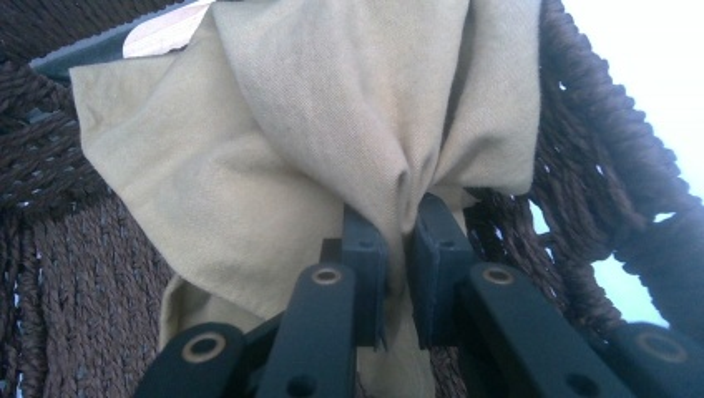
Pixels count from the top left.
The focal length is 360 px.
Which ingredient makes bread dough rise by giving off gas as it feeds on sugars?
Yeast
Depth-wise, which is further back, the spot at 12,294 or the tan cloth at 299,141?
The spot at 12,294.
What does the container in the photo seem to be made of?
It seems to be made of dark brown woven strands, like wicker or twisted cord.
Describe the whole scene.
A dark gripper is pinching a piece of light fabric between its two jaws. Behind and around the fabric is a dark woven basket, and a bright, pale area shows at the right.
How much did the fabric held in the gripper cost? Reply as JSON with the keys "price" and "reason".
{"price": null, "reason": "The photo doesn't show what the fabric cost, so I can't tell."}
